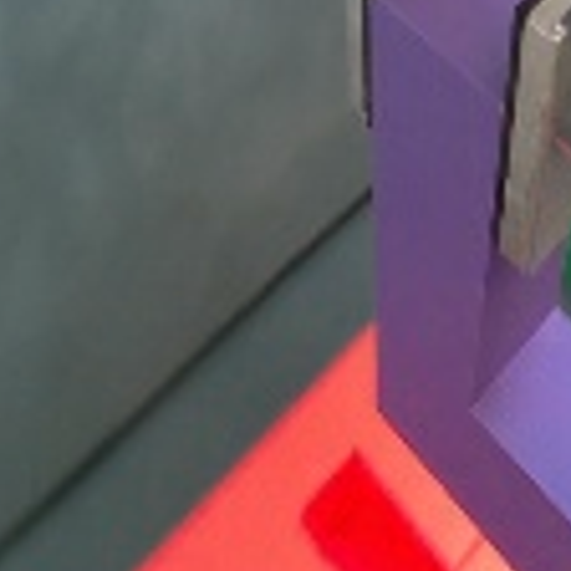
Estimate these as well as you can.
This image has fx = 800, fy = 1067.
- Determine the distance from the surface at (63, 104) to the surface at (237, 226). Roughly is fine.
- Roughly 102 millimeters
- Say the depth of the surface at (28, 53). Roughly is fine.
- Roughly 424 millimeters
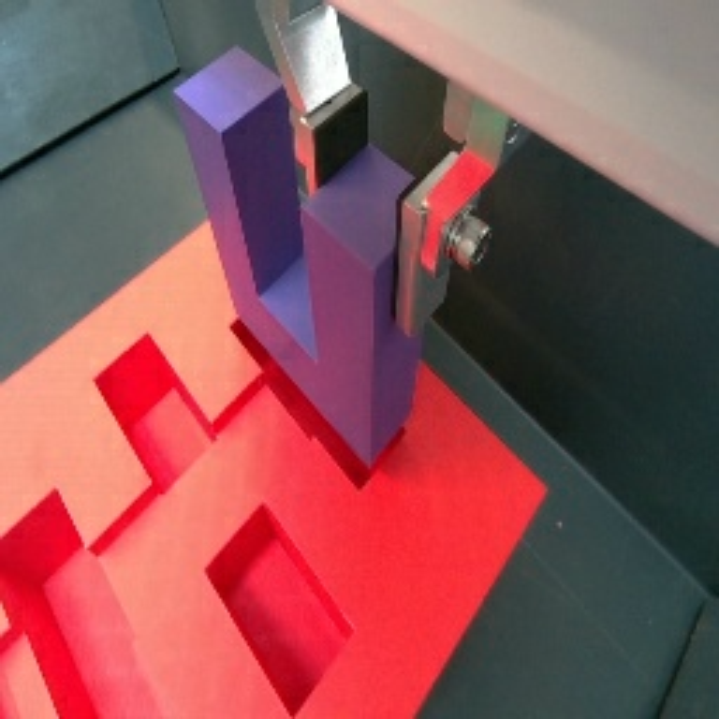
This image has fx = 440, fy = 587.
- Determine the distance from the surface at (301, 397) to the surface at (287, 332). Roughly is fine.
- Roughly 49 millimeters
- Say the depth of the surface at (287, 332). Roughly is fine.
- Roughly 212 millimeters
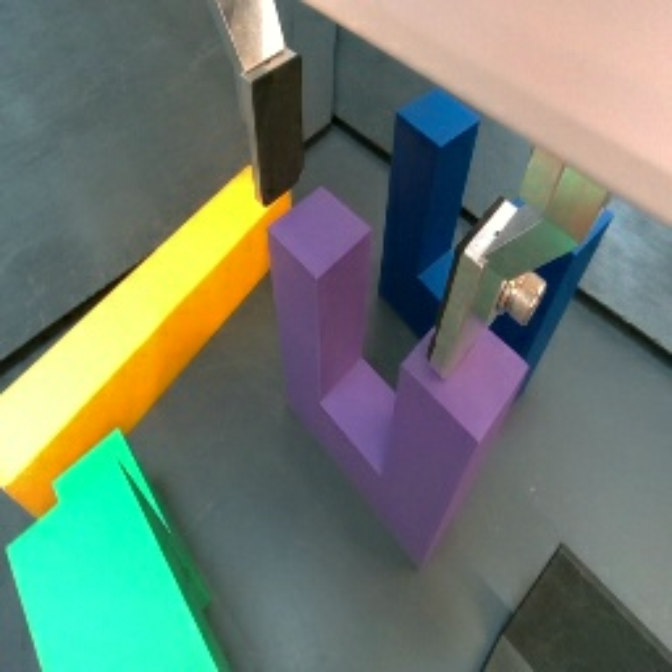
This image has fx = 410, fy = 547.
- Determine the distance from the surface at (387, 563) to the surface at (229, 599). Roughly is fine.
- Roughly 76 millimeters
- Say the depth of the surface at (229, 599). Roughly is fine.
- Roughly 192 millimeters
